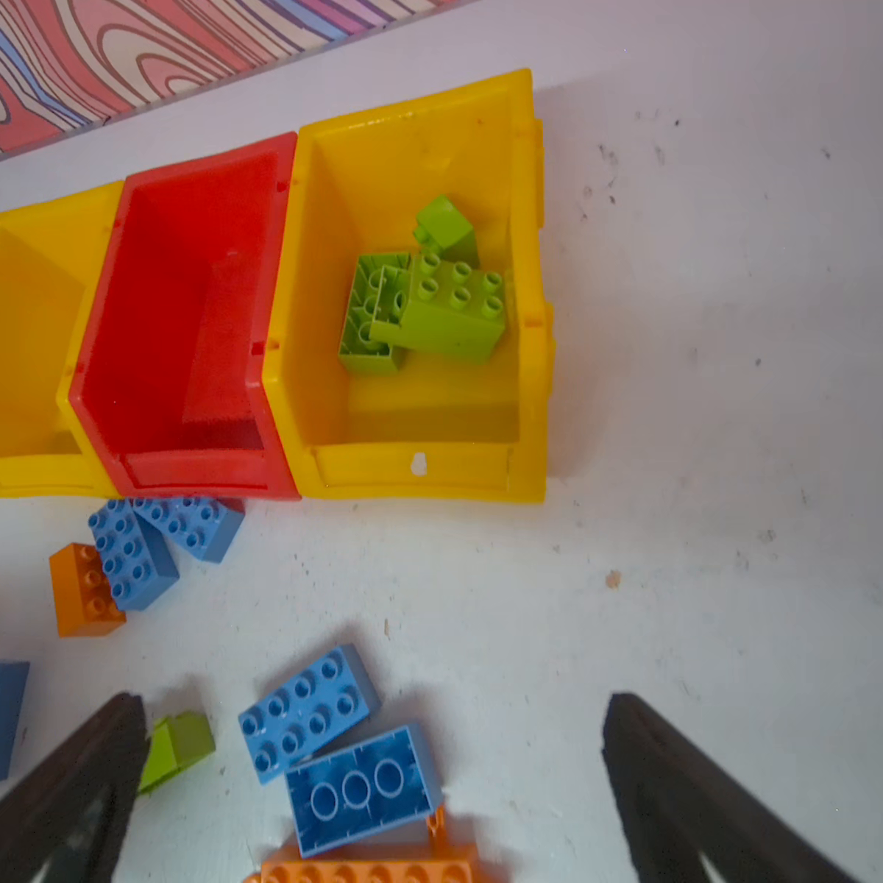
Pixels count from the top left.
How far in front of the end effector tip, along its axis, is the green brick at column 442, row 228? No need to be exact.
228 millimetres
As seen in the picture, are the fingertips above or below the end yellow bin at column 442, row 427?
below
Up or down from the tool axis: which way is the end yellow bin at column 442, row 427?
down
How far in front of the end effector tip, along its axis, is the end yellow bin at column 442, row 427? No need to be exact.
188 millimetres
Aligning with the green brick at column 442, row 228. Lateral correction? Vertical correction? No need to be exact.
34 millimetres to the right, then 64 millimetres up
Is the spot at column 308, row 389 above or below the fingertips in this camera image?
above
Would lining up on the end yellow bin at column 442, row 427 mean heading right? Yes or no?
yes
